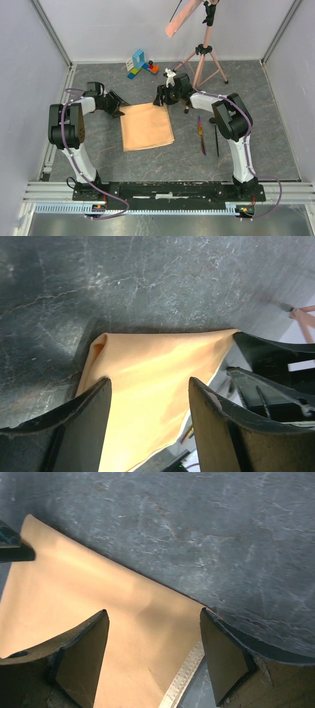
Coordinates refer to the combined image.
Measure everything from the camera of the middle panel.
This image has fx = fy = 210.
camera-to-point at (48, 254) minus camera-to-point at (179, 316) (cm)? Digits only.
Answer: -9.5
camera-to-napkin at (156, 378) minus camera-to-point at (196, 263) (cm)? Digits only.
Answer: 5.4
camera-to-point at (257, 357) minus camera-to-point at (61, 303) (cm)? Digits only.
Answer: 21.8
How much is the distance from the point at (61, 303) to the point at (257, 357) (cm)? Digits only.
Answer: 28.9
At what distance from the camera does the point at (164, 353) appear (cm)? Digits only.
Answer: 17.7
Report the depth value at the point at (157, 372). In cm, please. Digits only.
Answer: 19.4
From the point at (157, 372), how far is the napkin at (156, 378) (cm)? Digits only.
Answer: 1.0
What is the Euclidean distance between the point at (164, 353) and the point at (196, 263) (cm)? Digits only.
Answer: 7.2
